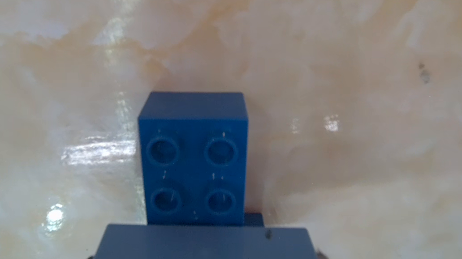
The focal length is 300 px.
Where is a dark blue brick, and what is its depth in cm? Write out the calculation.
Pixel: (192, 127)
Edge pixels: (141, 158), (246, 159)
Size in pixels = √((246 − 141)² + (159 − 158)²) = 105 px
Real size ≈ 2.9 cm
Distance from the camera = focal length × real size / size in pixels = 300 × 2.9 / 105 = 8.3 cm
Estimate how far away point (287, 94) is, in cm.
9.7
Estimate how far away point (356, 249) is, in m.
0.120
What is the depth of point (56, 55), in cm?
9.4
